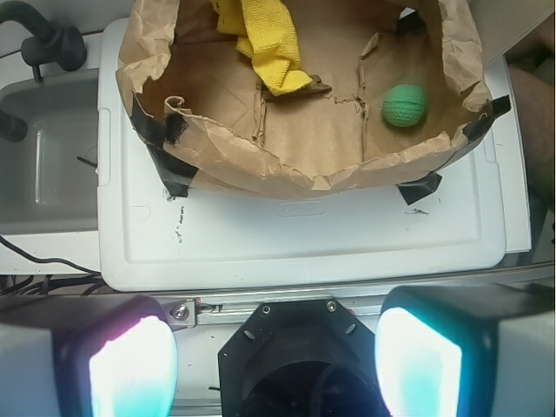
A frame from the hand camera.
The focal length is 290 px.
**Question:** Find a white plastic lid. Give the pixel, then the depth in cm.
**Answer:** (303,234), 28 cm

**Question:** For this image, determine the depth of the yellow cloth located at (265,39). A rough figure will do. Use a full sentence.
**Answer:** The yellow cloth located at (265,39) appears at a camera distance of 24 cm.

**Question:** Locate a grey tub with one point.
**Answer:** (52,155)

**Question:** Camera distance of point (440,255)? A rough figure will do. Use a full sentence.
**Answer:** The depth at point (440,255) is 28 cm.

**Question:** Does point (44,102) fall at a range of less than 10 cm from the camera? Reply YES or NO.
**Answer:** NO.

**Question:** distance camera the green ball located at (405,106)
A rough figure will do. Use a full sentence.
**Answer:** Judging by eye, the green ball located at (405,106) is 25 cm from the camera.

